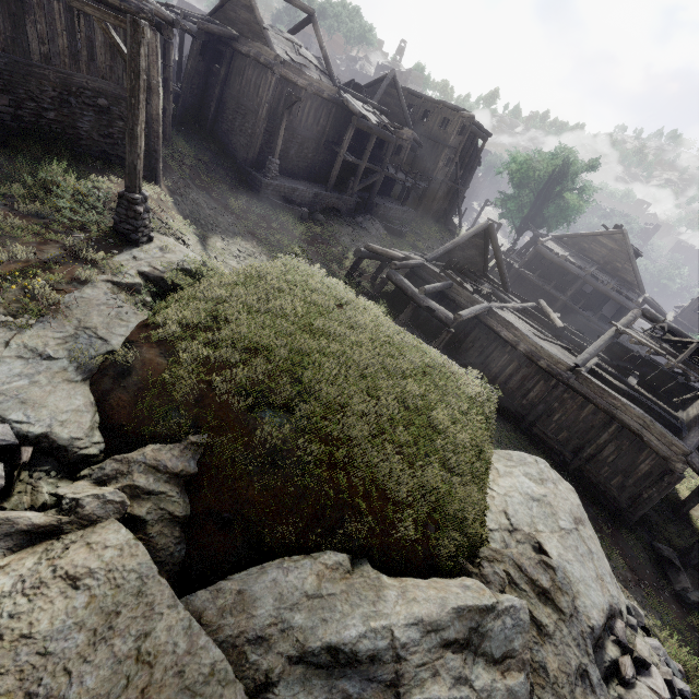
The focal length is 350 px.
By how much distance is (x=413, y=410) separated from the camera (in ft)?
26.1

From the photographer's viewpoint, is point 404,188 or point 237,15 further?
point 404,188

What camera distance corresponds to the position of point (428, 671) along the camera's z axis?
479 centimetres

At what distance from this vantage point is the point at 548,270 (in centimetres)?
3156

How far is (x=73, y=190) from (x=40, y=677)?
39.0 feet

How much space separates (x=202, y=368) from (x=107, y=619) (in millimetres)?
3894

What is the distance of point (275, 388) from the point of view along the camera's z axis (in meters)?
6.95

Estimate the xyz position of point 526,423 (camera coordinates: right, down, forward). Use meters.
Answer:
(8.12, 3.38, 16.00)

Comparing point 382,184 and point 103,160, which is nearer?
point 103,160

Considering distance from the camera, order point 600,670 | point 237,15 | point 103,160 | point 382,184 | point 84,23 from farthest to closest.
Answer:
point 382,184 → point 237,15 → point 103,160 → point 84,23 → point 600,670

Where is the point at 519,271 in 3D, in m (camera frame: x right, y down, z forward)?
(14.98, -6.89, 30.83)

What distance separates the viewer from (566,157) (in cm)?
3691

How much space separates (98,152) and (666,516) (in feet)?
91.6

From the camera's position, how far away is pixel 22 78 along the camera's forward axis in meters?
10.8

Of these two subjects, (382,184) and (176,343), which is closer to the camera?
(176,343)

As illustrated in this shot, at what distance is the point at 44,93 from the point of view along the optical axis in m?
11.2

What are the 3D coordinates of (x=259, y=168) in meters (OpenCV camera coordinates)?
(-5.89, -11.81, 22.83)

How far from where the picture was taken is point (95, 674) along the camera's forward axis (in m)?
3.59

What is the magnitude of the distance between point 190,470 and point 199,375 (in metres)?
1.77

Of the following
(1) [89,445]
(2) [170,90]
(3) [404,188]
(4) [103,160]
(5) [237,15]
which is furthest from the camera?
(3) [404,188]

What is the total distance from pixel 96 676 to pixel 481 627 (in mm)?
5026

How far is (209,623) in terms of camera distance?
4.38 m

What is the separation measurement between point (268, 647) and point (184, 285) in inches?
321
